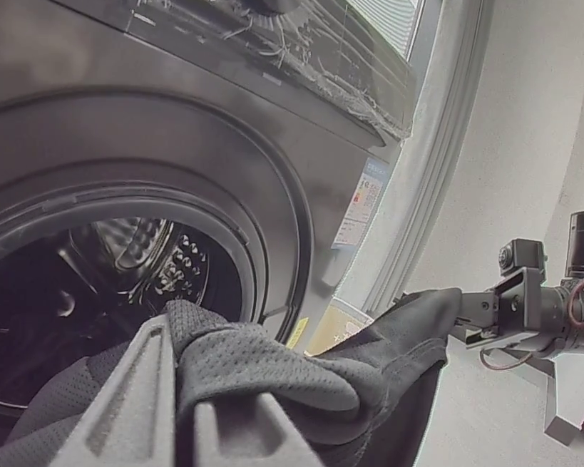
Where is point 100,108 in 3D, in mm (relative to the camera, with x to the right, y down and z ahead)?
(-111, -71, 188)

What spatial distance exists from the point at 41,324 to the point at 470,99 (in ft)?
8.328

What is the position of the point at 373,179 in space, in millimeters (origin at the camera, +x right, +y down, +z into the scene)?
(97, -61, 452)

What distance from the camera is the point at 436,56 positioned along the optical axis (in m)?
1.870

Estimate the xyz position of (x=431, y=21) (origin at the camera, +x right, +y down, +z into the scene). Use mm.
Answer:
(883, -1149, 1940)

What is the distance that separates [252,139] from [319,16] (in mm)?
119

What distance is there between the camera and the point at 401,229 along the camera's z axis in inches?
80.51

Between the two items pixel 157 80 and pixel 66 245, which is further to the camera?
pixel 66 245

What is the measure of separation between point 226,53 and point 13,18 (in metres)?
0.139

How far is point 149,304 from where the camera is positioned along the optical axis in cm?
63.6

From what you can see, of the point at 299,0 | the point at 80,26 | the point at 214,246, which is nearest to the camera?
the point at 80,26

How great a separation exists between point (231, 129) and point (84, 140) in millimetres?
111

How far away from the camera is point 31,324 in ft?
1.284

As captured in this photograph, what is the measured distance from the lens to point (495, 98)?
89.24 inches

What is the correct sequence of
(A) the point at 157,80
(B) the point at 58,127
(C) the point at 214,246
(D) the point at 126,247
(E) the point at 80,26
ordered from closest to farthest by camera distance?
1. (E) the point at 80,26
2. (B) the point at 58,127
3. (A) the point at 157,80
4. (C) the point at 214,246
5. (D) the point at 126,247

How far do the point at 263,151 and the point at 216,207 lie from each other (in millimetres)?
59

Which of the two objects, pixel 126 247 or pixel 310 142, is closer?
pixel 310 142

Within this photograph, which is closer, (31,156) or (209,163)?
(31,156)

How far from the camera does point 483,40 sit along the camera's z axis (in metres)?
2.176

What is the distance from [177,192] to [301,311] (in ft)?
0.835

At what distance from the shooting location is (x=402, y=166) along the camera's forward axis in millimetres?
1976

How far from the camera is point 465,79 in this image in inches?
81.88

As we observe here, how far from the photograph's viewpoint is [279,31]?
0.803ft
